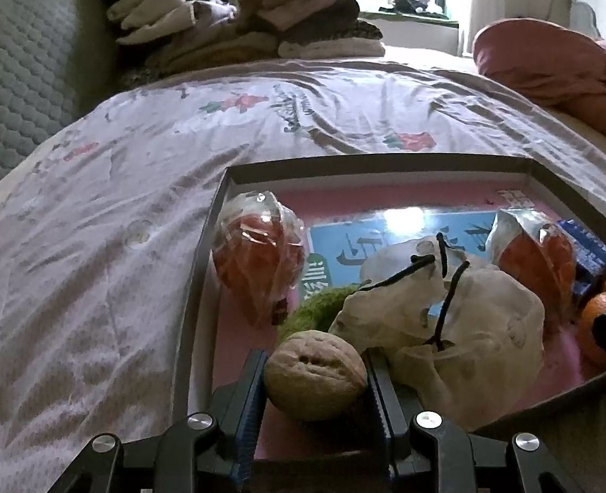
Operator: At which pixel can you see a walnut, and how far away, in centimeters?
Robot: x=315, y=375, 9 centimeters
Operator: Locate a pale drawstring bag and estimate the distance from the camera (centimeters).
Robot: x=451, y=330, 10 centimeters
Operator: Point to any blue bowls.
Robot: No blue bowls in view.
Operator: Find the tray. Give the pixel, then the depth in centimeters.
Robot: x=195, y=313, 15 centimeters
